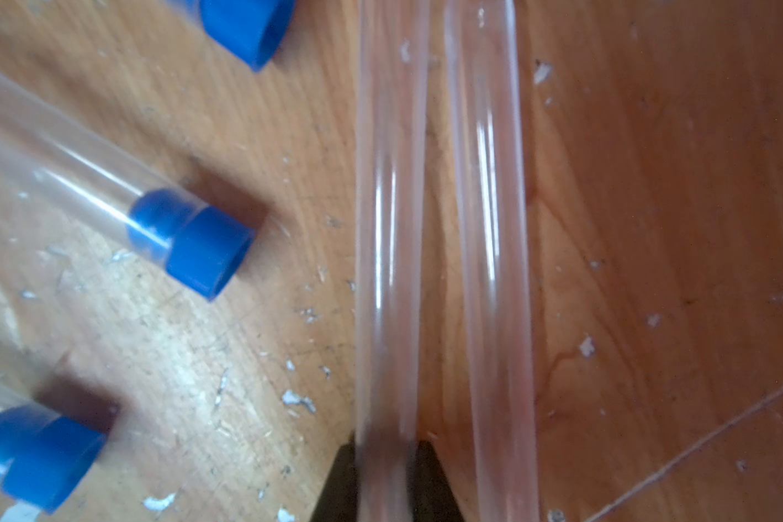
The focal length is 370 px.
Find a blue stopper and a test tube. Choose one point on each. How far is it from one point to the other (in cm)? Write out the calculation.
Blue stopper: pixel (49, 447), depth ≈ 8.0 cm
Test tube: pixel (16, 137), depth ≈ 7.8 cm
Gap in the image plane ≈ 6.2 cm
Depth gap = 8.0 - 7.8 = 0.2 cm
Total distance = √(gap in the image plane² + depth gap²) = √(6.2² + 0.2²) = 6.2 cm
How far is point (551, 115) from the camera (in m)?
0.09
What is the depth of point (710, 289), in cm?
9.7
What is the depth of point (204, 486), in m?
0.10
